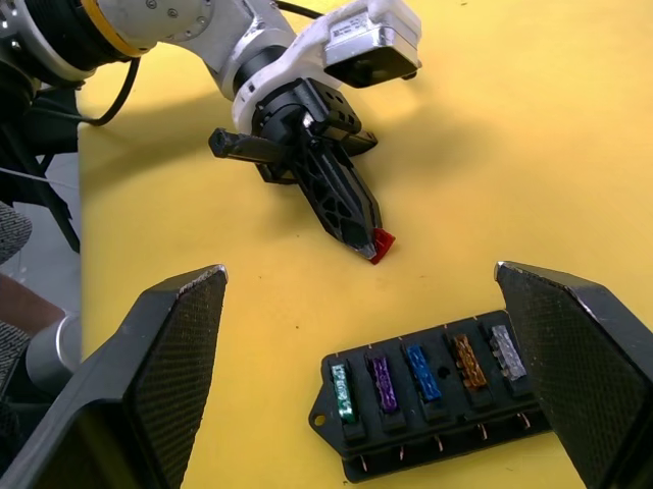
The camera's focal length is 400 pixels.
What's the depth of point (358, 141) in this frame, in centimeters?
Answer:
26.3 cm
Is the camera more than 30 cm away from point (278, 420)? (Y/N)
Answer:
N
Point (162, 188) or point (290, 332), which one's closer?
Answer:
Point (290, 332)
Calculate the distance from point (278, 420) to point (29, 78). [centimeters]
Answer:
26.5 cm
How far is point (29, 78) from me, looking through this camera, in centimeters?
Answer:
25.7 cm
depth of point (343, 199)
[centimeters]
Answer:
22.6 cm
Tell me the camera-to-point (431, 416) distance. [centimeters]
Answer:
14.6 cm
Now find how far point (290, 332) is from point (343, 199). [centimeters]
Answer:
7.9 cm
